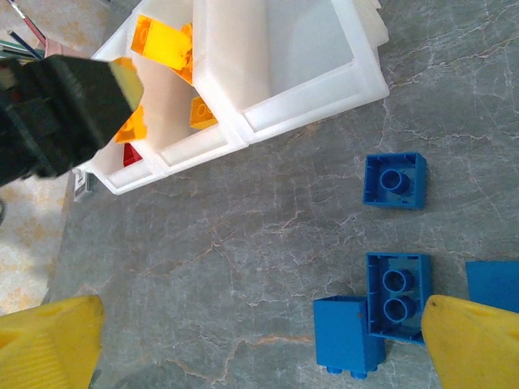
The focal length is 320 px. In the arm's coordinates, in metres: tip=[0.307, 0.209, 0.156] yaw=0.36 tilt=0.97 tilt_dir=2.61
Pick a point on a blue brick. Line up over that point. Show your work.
Blue brick: at (399, 277)
Going straight down, the gripper lands at: (403, 291)
Offset right in the picture ≈ -0.004 m
Offset up in the picture ≈ 0.008 m
Picture right, in the arm's axes = (cos(yaw), sin(yaw)) = (cos(0.36), sin(0.36)) = (0.936, 0.352)
Picture up, in the arm's axes = (-sin(yaw), cos(yaw)) = (-0.352, 0.936)
Move = offset right × picture right + offset up × picture up = -0.004 × (0.936, 0.352) + 0.008 × (-0.352, 0.936) = (-0.007, 0.006) m
New position = tip + move = (0.307, 0.209) + (-0.007, 0.006) = (0.300, 0.215) m
Length of the move = √((-0.007)² + 0.006²) = 0.009 m
Already lined up (within 0.02 m)? 0.009 < 0.02, so yes
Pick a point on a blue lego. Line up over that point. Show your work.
Blue lego: at (395, 177)
Going straight down, the gripper lands at: (403, 291)
Offset right in the picture ≈ 0.001 m
Offset up in the picture ≈ 0.068 m
Picture right, in the arm's axes = (cos(yaw), sin(yaw)) = (cos(0.36), sin(0.36)) = (0.936, 0.352)
Picture up, in the arm's axes = (-sin(yaw), cos(yaw)) = (-0.352, 0.936)
Move = offset right × picture right + offset up × picture up = 0.001 × (0.936, 0.352) + 0.068 × (-0.352, 0.936) = (-0.023, 0.064) m
New position = tip + move = (0.307, 0.209) + (-0.023, 0.064) = (0.284, 0.273) m
Length of the move = √((-0.023)² + 0.064²) = 0.068 m
Already lined up (within 0.02 m)? 0.068 ≥ 0.02, so no
